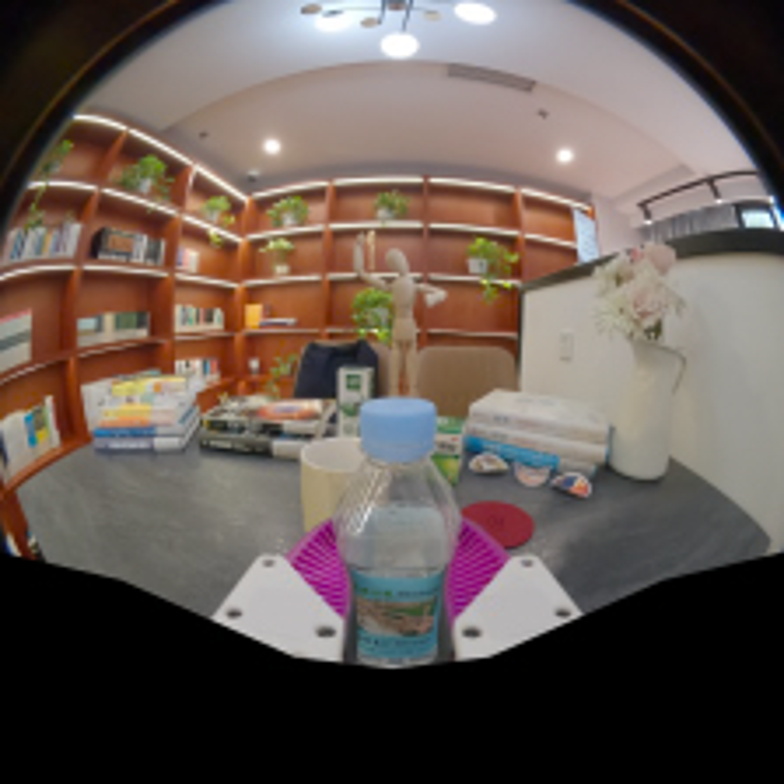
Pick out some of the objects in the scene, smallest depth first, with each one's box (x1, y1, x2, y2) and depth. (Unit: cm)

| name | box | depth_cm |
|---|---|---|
| red round coaster | [462, 500, 536, 550] | 29.8 |
| book | [466, 420, 609, 466] | 38.8 |
| book | [469, 388, 609, 444] | 43.8 |
| wooden mannequin figure | [354, 231, 448, 396] | 46.2 |
| book | [462, 434, 598, 476] | 49.5 |
| green and white box | [336, 368, 374, 438] | 50.3 |
| beige chair | [416, 346, 518, 416] | 116.5 |
| green potted plant | [203, 196, 234, 248] | 188.4 |
| green potted plant | [374, 189, 410, 220] | 222.3 |
| green potted plant | [469, 238, 518, 301] | 222.4 |
| green potted plant | [266, 196, 308, 228] | 222.7 |
| green potted plant | [259, 238, 294, 276] | 228.0 |
| green potted plant | [262, 354, 298, 399] | 251.7 |

